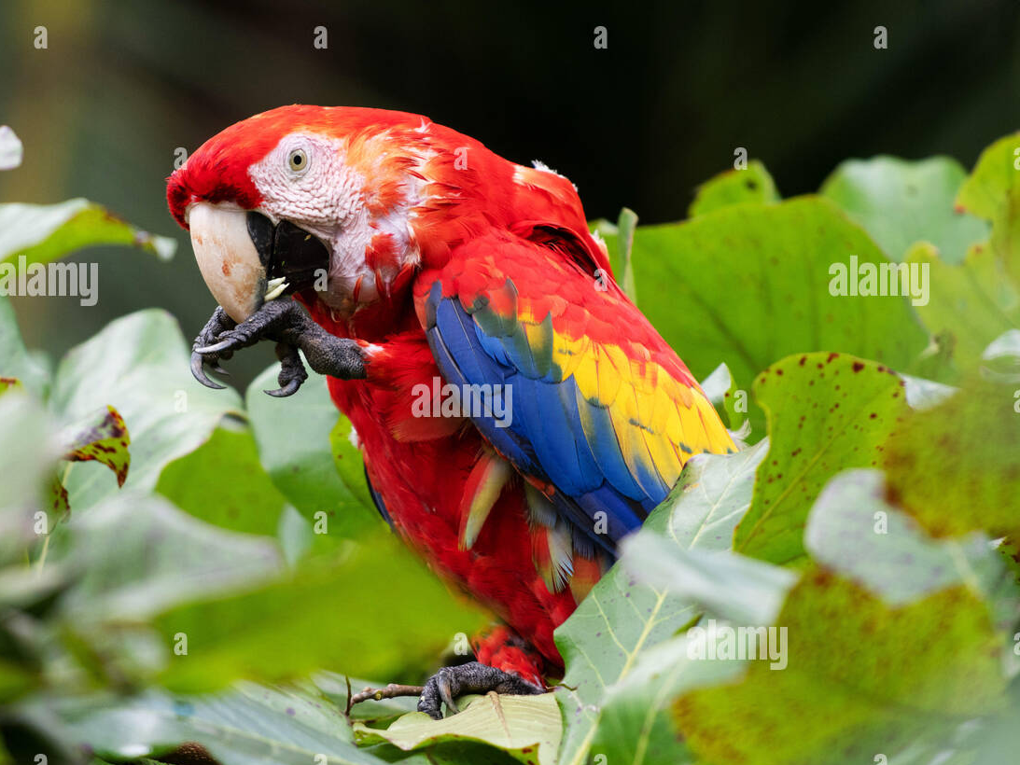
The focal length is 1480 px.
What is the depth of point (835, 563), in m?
0.57
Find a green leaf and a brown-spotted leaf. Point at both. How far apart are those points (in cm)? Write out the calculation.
Green leaf: at (260, 746), depth ≈ 67.0 cm
Brown-spotted leaf: at (849, 680), depth ≈ 59.7 cm
Difference in the image plane ≈ 25.1 cm
Depth difference = 67.0 - 59.7 = 7.3 cm
Total distance = √(difference in the image plane² + depth difference²) = √(25.1² + 7.3²) = 26.1 cm
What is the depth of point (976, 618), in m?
0.59
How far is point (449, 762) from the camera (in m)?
0.74
